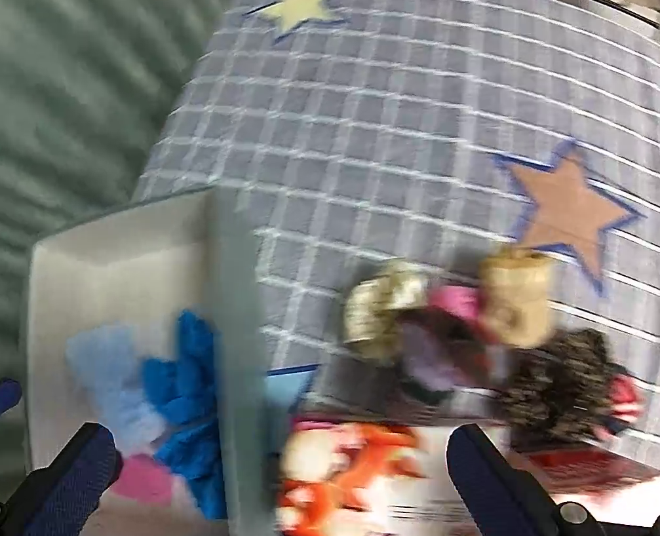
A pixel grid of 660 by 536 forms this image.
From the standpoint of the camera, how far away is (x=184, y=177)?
1.279 ft

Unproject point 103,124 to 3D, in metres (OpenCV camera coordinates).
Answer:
(-0.476, -0.328, 0.740)

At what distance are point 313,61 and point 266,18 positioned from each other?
10.7cm

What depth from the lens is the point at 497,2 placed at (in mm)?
374

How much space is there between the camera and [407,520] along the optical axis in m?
0.221

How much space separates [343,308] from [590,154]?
285 mm

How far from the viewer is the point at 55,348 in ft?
1.015

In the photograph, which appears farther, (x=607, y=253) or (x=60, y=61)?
(x=60, y=61)

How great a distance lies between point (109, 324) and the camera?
1.188ft

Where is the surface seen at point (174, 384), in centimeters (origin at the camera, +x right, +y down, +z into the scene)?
(-13.0, 9.7, 31.0)

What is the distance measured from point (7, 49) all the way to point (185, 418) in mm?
691

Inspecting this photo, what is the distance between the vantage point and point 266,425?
303mm

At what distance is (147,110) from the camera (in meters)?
0.872

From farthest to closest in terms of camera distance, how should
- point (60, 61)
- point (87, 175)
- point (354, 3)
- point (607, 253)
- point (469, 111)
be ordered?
point (87, 175)
point (60, 61)
point (354, 3)
point (469, 111)
point (607, 253)

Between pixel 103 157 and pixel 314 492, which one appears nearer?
pixel 314 492

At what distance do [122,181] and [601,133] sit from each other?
3.036ft

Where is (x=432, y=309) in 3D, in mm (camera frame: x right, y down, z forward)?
(68, 26, 261)

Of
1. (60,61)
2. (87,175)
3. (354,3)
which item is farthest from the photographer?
(87,175)

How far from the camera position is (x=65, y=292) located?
0.338 m

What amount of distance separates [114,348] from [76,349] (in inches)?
1.52

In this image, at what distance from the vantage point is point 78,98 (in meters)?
0.651

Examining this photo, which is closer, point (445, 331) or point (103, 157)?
point (445, 331)

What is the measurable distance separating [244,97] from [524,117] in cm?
28.8
